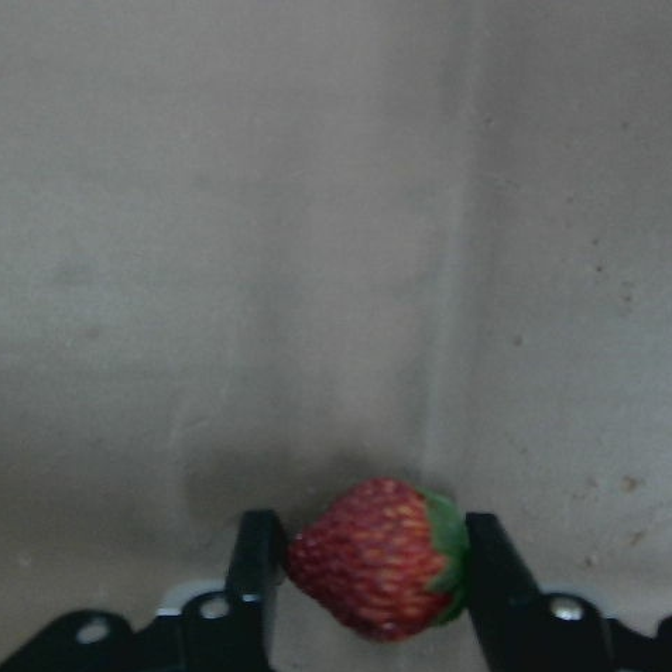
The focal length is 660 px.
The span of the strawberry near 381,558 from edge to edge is 3 cm.
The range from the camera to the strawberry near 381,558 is 13 cm.
